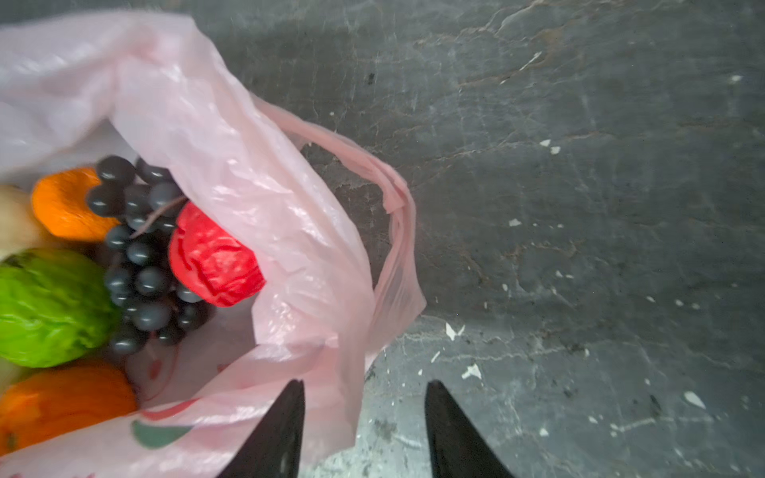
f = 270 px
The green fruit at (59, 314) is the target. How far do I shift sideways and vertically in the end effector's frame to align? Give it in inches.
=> 7.3 inches to the left, then 1.0 inches down
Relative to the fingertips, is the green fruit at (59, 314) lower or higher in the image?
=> higher
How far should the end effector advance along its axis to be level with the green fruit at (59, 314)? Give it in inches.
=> 2.7 inches
